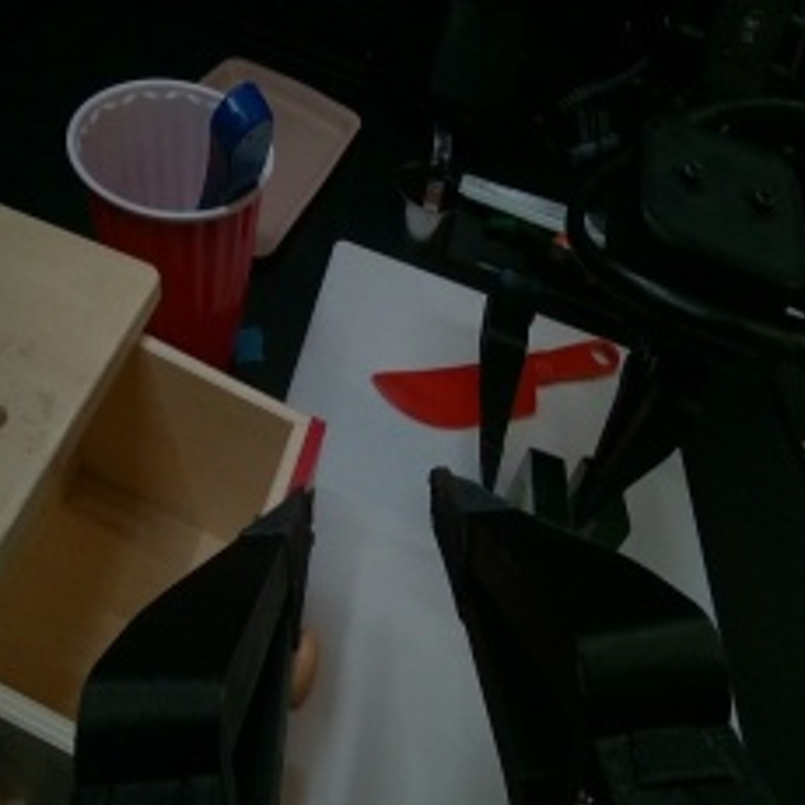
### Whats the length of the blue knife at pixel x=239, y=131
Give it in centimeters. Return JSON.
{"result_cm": 4.8}

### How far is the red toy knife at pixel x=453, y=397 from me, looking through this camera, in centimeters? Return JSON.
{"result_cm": 35.8}

